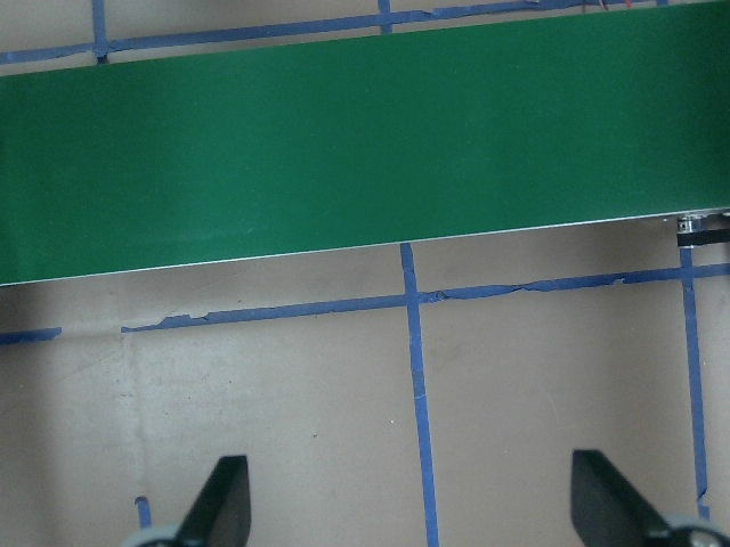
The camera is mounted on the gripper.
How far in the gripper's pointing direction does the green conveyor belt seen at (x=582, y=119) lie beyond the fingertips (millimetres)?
238mm
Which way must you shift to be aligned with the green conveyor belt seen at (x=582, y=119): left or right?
Right
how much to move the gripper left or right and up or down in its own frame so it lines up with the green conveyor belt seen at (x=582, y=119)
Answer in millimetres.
Right by 142mm, up by 143mm
